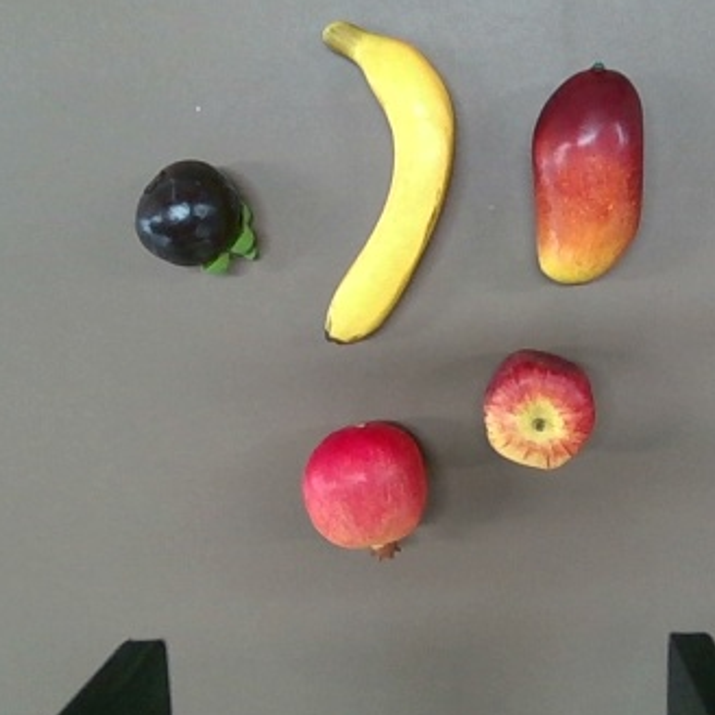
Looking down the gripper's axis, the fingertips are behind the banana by 33.5 cm.
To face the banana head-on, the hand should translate 2.6 cm to the left and 16.9 cm up.
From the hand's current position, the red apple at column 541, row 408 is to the right.
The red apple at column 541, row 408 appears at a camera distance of 49.2 cm.
